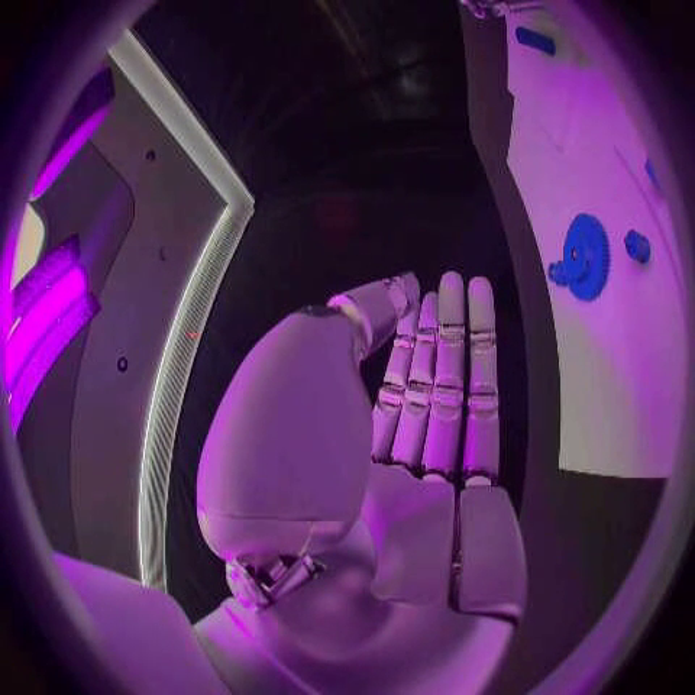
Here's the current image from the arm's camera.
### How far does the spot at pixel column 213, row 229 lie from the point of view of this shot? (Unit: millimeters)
1128 mm

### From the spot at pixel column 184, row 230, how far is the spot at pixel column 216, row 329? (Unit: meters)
0.629 m

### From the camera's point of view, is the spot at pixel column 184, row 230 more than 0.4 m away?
Yes

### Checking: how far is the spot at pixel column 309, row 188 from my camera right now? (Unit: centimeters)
93.2 cm

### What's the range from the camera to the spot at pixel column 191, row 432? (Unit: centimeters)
103.9 cm

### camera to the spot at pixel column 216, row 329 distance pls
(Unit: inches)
42.9 in

